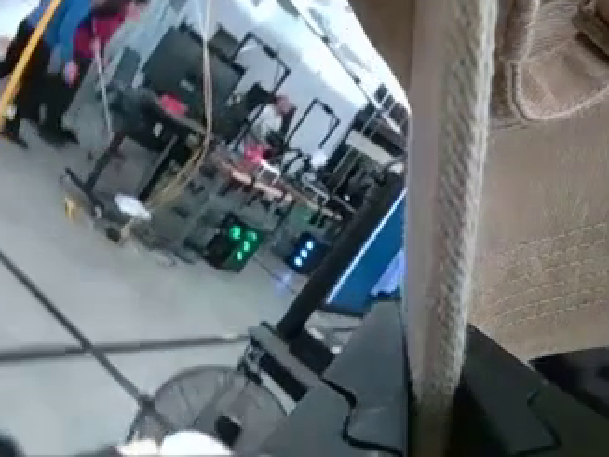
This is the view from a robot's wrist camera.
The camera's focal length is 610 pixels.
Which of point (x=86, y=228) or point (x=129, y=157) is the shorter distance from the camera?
Point (x=86, y=228)
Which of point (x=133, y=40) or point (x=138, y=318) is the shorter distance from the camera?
Point (x=138, y=318)
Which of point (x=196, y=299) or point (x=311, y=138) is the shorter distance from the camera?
Point (x=196, y=299)
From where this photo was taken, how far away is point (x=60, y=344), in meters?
2.82m
